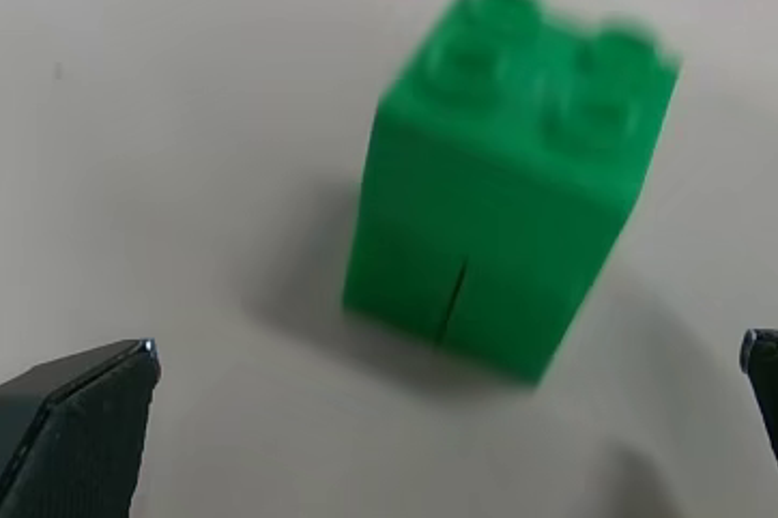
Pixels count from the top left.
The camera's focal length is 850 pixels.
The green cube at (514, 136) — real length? I'd say 4.6cm.
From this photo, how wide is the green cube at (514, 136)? 3.0cm
